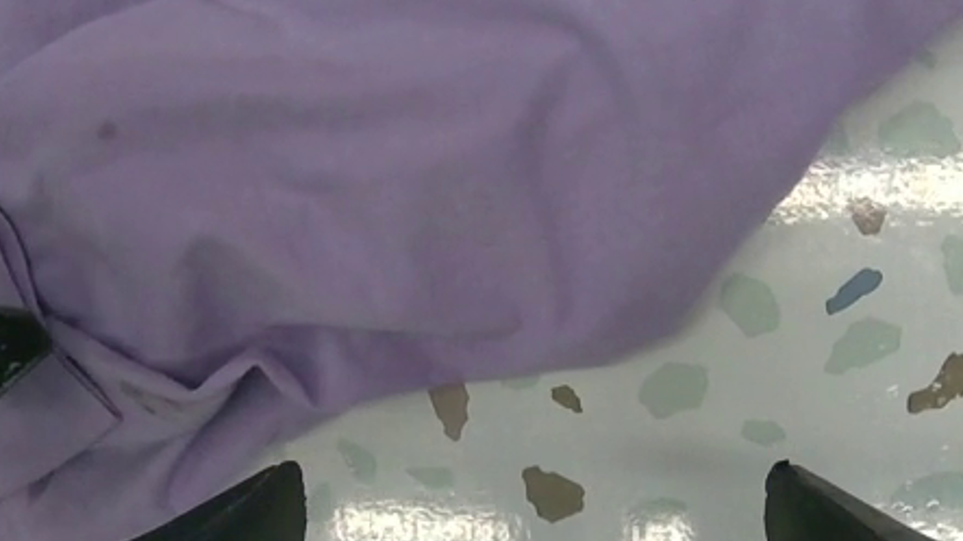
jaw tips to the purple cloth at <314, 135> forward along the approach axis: 106 millimetres.
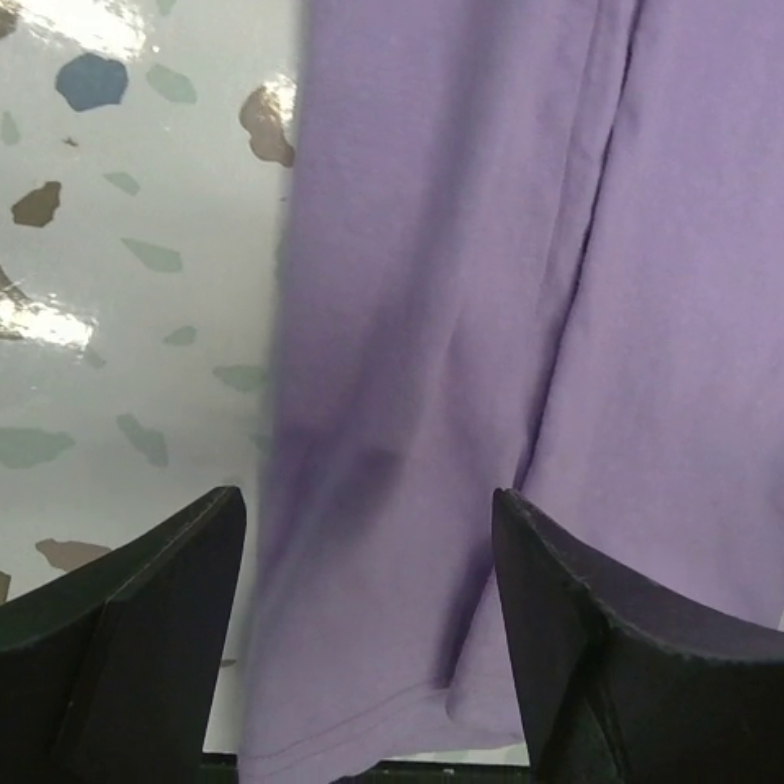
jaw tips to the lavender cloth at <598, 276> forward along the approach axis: 80 millimetres.
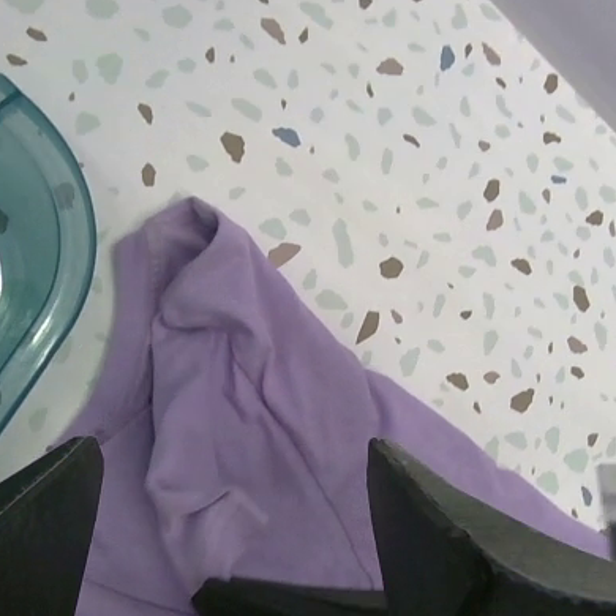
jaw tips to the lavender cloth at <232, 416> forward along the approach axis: 129 millimetres.
